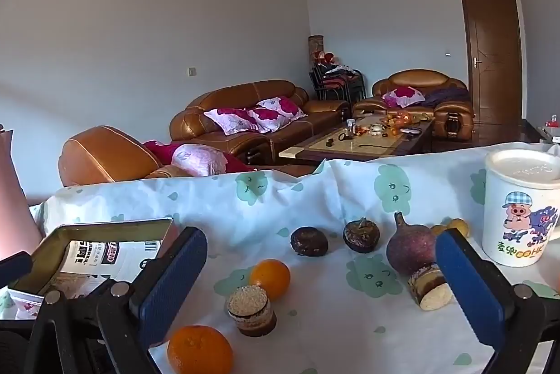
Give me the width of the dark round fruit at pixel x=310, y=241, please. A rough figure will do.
About 4 centimetres, judging by the image.
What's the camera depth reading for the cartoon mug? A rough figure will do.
The cartoon mug sits about 18 centimetres away.
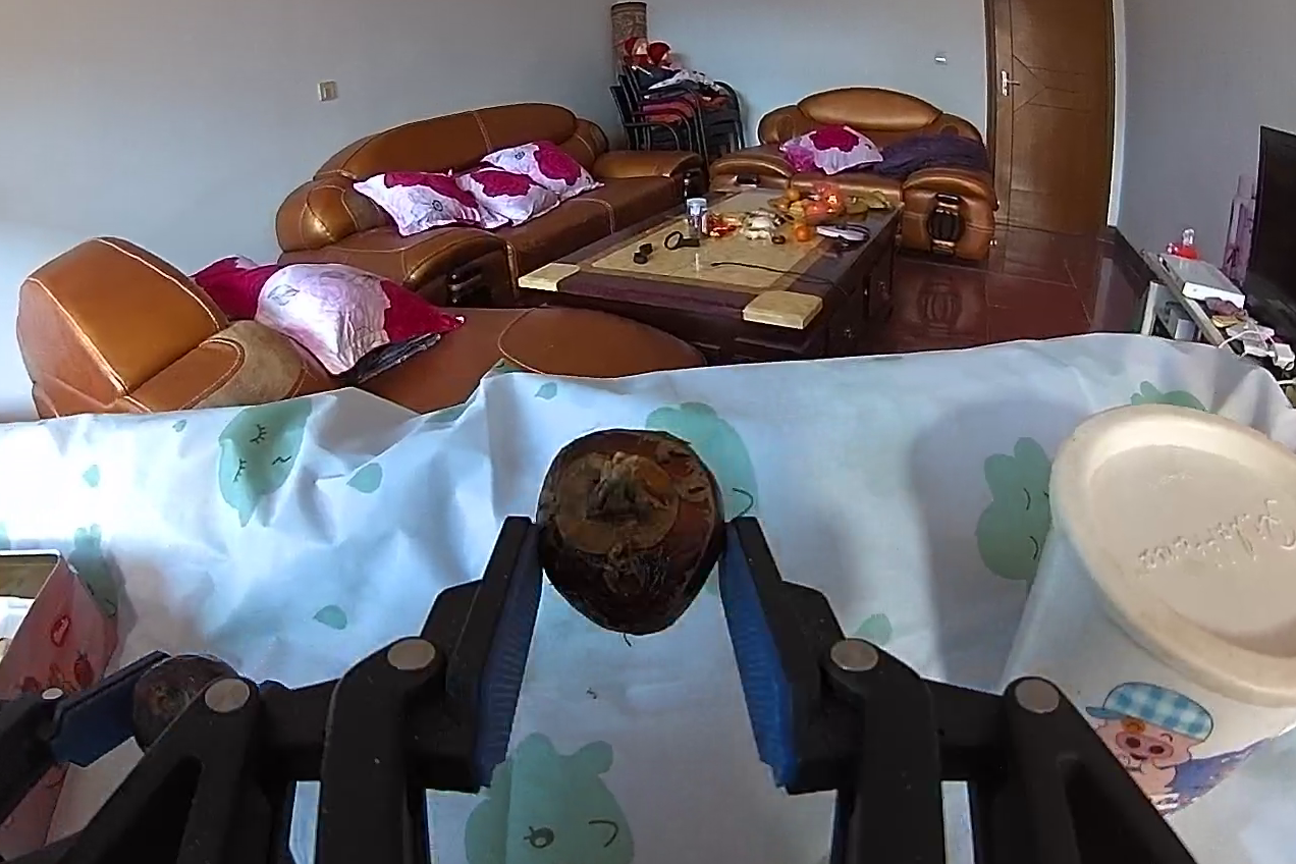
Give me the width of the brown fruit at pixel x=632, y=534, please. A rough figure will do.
About 4 centimetres, judging by the image.
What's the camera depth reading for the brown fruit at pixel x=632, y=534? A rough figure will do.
The brown fruit at pixel x=632, y=534 sits about 11 centimetres away.
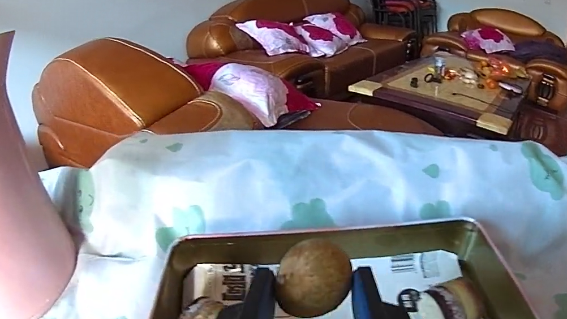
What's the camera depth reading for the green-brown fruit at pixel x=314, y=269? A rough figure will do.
The green-brown fruit at pixel x=314, y=269 sits about 11 centimetres away.
